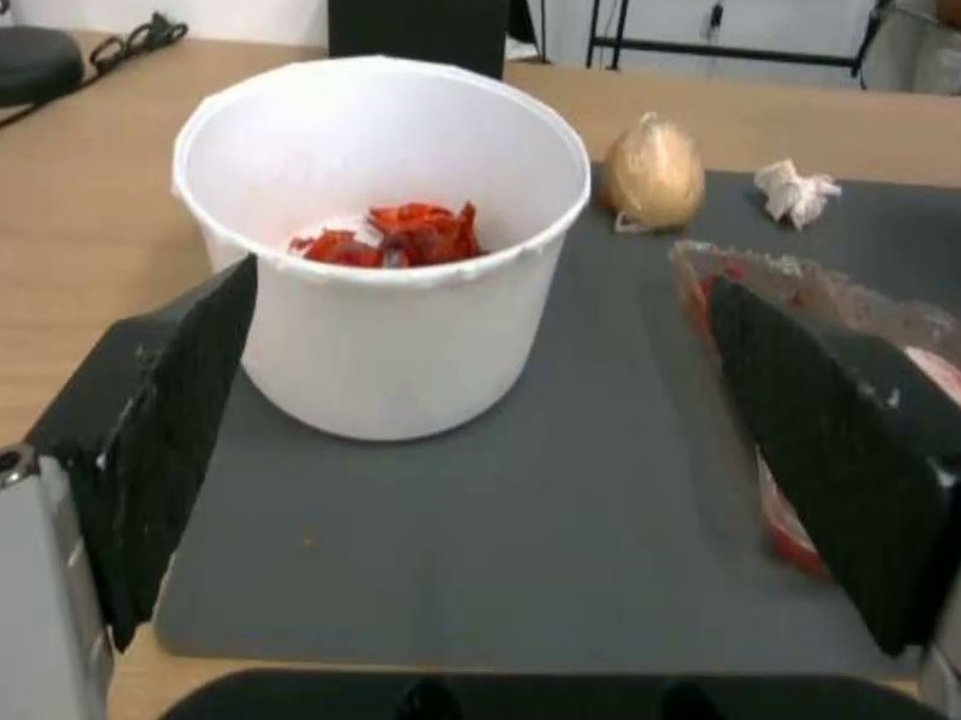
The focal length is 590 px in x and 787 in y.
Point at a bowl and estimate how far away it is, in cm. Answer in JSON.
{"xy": [388, 339], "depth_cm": 25.3}
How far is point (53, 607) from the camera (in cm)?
6.2
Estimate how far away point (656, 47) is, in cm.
302.0
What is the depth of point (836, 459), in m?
0.09
